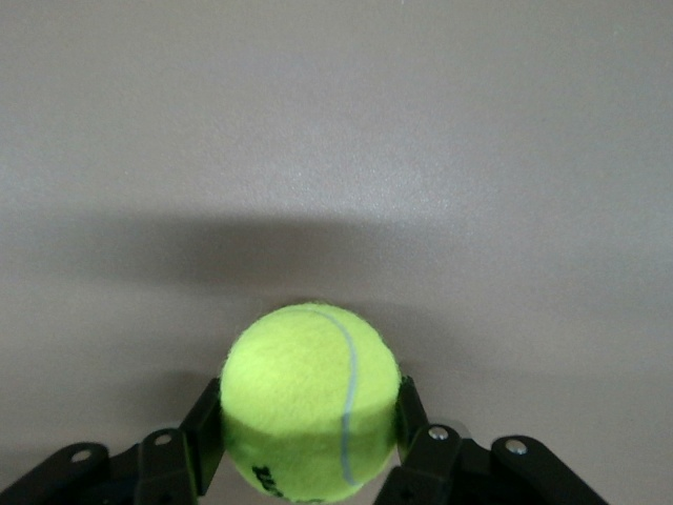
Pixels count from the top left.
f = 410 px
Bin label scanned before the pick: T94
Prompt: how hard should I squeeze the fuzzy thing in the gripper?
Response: moderately, just enough to stop it slipping

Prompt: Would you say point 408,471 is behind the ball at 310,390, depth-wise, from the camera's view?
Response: No

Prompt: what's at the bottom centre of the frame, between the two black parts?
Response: a tennis ball

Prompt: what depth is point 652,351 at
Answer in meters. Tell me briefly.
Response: It's about 0.184 meters away.

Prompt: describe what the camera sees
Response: A yellow-green tennis ball sits between two black gripper fingers in front of a plain grey surface.

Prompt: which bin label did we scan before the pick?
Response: T94

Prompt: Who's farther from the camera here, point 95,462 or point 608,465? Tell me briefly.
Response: I think point 608,465.

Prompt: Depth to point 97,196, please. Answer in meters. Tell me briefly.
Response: Roughly 0.170 meters.

